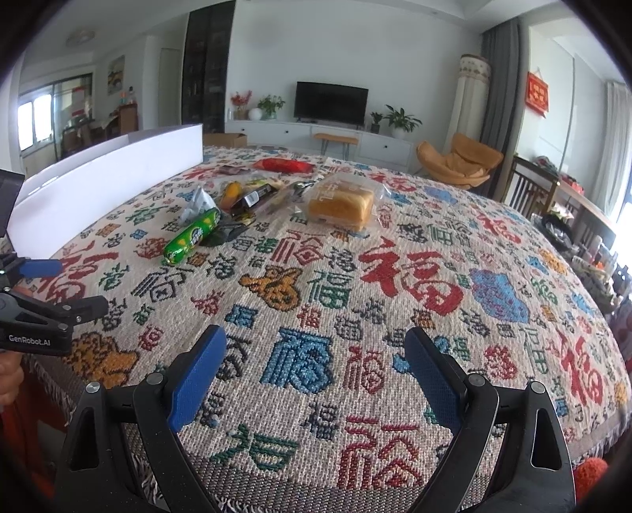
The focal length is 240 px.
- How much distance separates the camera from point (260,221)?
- Estimated at 0.31 m.
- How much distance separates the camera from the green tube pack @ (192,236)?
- Estimated at 0.24 m.
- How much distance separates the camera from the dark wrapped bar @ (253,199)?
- Estimated at 0.31 m.
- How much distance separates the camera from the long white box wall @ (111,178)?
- Estimated at 0.28 m.
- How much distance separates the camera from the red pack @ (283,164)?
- Estimated at 0.47 m.
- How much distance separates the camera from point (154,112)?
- Estimated at 2.94 m.
